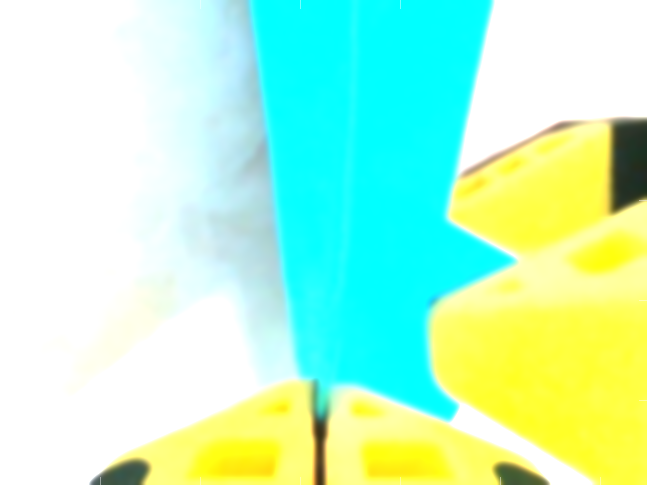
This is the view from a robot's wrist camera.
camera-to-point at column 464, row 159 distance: 18 cm
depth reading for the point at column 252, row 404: 8 cm
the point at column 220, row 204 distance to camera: 12 cm
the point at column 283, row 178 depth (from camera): 11 cm
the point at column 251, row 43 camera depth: 12 cm
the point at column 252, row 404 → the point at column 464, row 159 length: 12 cm
